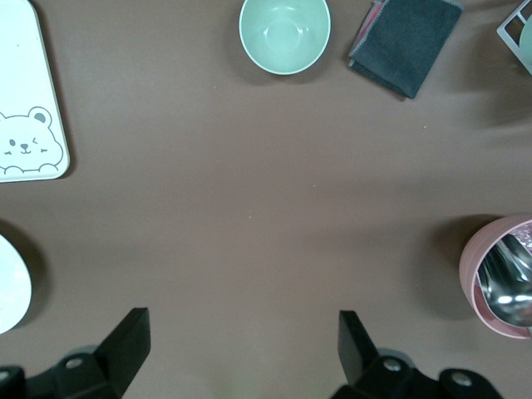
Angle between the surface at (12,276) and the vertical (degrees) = 73
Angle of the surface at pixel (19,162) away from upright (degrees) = 90
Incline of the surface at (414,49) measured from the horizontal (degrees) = 2
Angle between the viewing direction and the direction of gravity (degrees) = 14
